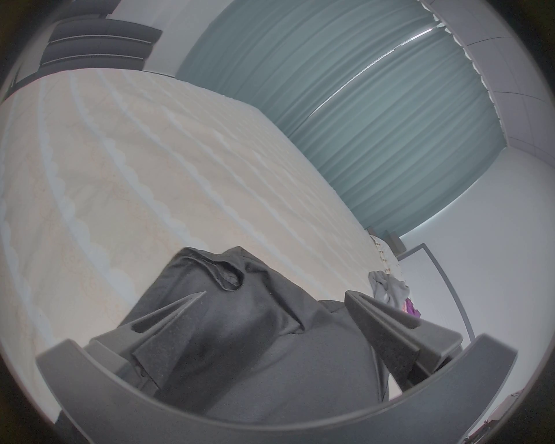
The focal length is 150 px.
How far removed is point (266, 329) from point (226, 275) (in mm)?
68

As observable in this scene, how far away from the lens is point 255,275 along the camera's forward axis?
154 millimetres

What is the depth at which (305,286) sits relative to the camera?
22.8 centimetres

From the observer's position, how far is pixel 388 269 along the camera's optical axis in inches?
36.77

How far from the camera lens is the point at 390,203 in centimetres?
136.8

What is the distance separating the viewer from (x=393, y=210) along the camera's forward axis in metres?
1.395

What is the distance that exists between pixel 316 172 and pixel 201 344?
1.076 meters

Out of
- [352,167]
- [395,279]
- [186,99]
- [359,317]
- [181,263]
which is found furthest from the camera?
[352,167]

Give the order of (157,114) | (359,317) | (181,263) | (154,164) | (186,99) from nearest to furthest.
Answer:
(359,317) → (181,263) → (154,164) → (157,114) → (186,99)

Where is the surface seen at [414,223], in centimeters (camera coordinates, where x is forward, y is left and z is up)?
(138.4, -163.7, -1.9)

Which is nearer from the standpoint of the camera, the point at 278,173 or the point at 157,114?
the point at 157,114

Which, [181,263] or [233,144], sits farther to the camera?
[233,144]

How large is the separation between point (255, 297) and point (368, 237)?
1.288 meters

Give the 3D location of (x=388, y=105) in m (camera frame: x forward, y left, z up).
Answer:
(0.921, -0.994, 1.033)

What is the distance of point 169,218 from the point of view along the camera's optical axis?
0.135m

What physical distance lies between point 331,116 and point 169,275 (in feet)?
5.035

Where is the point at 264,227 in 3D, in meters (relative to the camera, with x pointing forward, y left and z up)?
(0.238, 0.020, -0.010)

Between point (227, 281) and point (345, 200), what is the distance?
5.204 ft

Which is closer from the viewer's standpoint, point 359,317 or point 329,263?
point 359,317

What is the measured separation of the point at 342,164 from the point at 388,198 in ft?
2.021

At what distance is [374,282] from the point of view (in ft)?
1.644

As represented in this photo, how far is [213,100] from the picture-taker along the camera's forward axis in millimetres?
440

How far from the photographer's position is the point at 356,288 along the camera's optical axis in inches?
14.88
